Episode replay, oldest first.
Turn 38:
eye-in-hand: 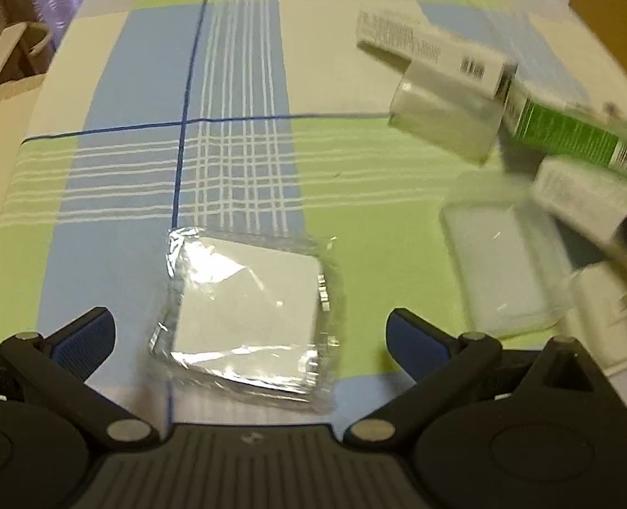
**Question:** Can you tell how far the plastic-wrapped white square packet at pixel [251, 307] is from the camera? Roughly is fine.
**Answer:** Close to 16 centimeters.

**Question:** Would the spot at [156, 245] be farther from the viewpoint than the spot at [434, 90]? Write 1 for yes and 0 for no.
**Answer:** 0

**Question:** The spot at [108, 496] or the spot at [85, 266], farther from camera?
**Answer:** The spot at [85, 266], by depth.

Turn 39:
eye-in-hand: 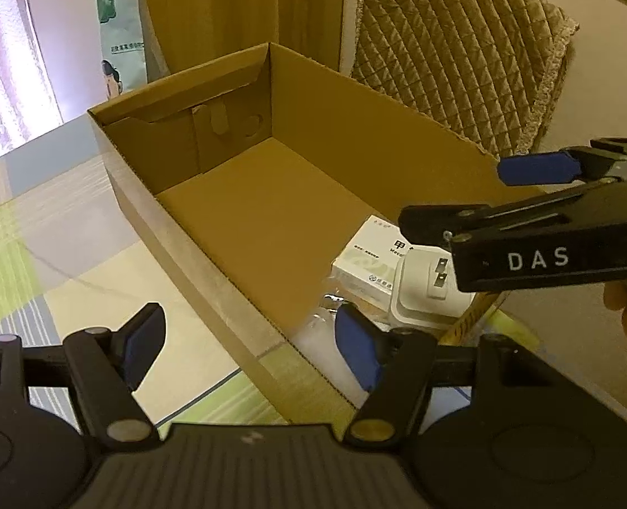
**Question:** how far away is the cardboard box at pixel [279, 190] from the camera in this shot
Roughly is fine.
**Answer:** Roughly 44 centimeters from the viewpoint.

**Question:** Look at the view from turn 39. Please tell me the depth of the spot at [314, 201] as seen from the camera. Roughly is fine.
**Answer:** About 44 centimeters from the camera.

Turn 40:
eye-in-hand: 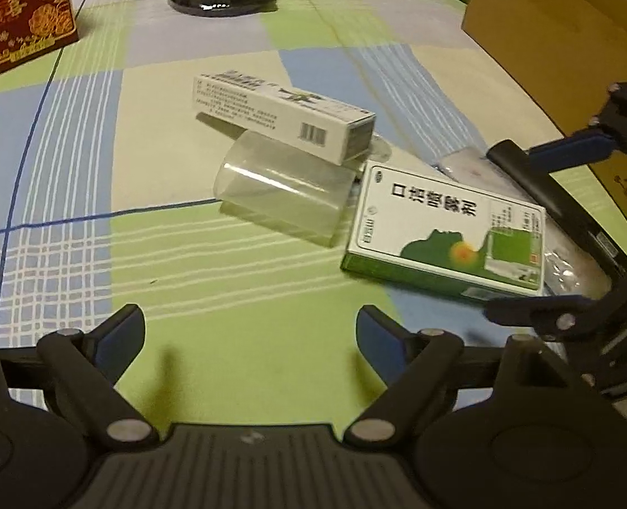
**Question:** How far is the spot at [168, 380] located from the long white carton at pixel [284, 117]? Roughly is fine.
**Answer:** I get 16 centimeters.

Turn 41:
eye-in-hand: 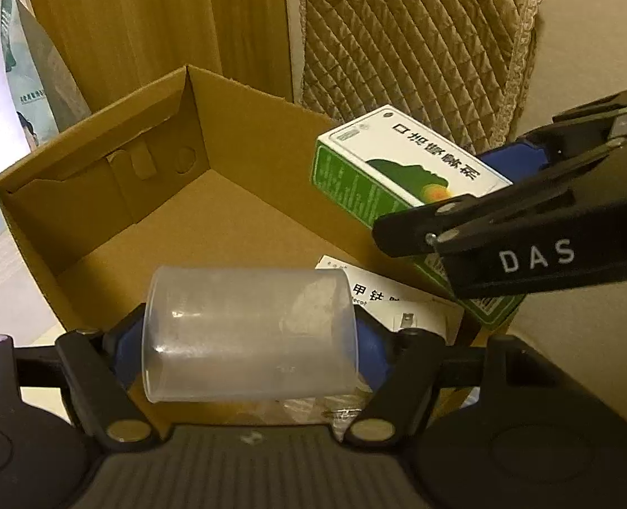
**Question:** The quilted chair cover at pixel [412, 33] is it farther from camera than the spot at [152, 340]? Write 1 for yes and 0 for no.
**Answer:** 1

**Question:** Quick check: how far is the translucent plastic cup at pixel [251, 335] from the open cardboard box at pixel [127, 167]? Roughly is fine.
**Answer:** That's roughly 28 centimeters.

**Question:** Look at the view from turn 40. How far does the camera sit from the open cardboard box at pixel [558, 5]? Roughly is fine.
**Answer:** About 29 centimeters.

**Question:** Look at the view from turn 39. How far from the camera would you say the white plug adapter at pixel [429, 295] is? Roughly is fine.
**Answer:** Maybe 29 centimeters.

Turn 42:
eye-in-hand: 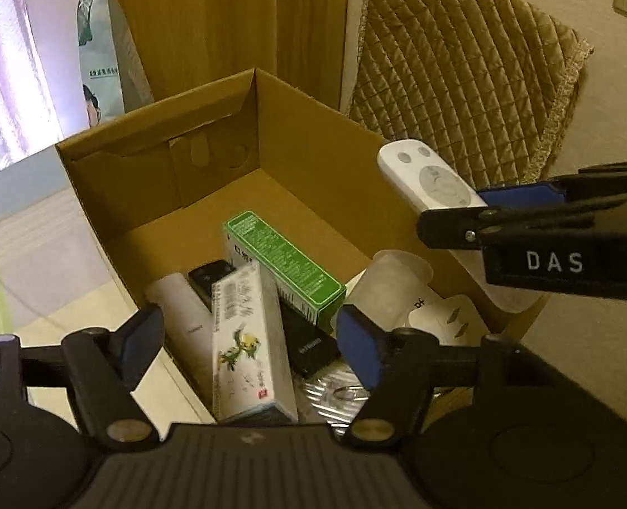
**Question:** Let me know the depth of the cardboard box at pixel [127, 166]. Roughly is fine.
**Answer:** Roughly 35 centimeters from the viewpoint.

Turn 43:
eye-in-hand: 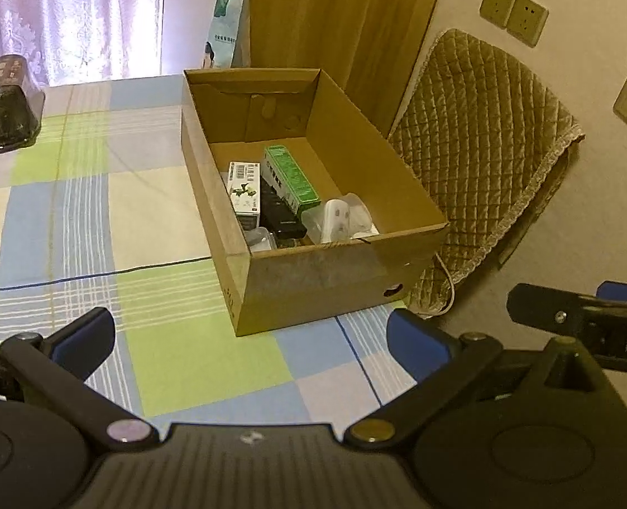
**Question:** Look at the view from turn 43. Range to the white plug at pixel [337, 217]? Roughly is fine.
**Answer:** 45 centimeters or so.

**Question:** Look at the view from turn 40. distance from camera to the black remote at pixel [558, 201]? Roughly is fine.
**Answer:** The depth is 28 centimeters.

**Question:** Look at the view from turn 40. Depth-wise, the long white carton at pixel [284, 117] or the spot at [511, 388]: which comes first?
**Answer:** That would be the spot at [511, 388].

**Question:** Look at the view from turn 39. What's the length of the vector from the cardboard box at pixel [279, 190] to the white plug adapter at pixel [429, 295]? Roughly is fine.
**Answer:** approx 22 centimeters

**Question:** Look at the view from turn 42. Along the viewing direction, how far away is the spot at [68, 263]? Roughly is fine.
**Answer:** The spot at [68, 263] sits about 36 centimeters away.

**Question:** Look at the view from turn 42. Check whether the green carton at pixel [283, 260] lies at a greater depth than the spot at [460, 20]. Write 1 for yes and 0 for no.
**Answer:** 0

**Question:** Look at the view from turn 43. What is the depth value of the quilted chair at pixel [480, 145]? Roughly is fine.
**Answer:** 80 centimeters or so.

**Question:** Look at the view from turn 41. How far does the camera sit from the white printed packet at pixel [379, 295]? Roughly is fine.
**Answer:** It's about 31 centimeters away.

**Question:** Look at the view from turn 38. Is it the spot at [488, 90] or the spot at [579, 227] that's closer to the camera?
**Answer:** Going with the spot at [579, 227].

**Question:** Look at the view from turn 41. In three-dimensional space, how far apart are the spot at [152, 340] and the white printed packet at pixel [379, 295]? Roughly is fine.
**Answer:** That's roughly 21 centimeters.

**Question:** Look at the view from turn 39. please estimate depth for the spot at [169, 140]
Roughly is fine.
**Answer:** Estimated at 39 centimeters.

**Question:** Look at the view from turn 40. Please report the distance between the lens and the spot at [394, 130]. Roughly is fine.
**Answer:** I'd say 31 centimeters.

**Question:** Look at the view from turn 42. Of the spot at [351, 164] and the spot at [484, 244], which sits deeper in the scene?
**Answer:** The spot at [351, 164] sits farther back.

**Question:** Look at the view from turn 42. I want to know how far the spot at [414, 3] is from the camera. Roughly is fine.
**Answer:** The depth is 60 centimeters.

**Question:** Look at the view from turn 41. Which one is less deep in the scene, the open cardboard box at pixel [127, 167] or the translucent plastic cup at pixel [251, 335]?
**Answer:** The translucent plastic cup, by the look of it.

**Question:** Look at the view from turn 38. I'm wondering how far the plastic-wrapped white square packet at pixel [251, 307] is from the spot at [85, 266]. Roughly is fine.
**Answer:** 11 centimeters or so.

